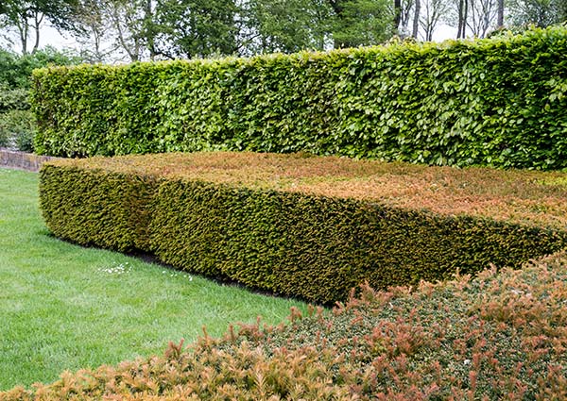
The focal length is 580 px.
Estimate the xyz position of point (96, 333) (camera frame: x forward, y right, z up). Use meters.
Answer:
(4.46, -1.43, -1.02)

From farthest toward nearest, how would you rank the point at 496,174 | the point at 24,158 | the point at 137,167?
the point at 24,158
the point at 137,167
the point at 496,174

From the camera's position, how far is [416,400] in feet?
5.96

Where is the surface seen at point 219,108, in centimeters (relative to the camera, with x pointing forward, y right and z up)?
(984, -108, 155)

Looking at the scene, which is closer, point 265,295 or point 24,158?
point 265,295

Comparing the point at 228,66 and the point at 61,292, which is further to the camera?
the point at 228,66

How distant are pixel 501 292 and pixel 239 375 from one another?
56.0 inches

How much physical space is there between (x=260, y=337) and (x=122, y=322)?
2.56 meters

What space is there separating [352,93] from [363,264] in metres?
3.63

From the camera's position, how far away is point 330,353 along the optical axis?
2191 mm

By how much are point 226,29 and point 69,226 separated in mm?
24141

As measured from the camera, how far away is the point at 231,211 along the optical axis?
225 inches

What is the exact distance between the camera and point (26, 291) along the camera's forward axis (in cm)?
542

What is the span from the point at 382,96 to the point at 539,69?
197 centimetres

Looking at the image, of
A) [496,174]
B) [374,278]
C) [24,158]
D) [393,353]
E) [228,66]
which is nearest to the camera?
[393,353]

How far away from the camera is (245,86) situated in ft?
30.9

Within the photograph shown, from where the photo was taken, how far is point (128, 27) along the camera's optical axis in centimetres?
2809

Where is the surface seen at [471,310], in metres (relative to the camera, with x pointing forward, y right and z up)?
(2.55, 0.82, -0.48)

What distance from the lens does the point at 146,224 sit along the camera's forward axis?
21.9ft

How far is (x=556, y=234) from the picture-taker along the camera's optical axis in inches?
148

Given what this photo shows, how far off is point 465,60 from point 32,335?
17.4 ft

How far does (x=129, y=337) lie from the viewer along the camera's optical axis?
439 cm

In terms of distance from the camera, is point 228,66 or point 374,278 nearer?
point 374,278
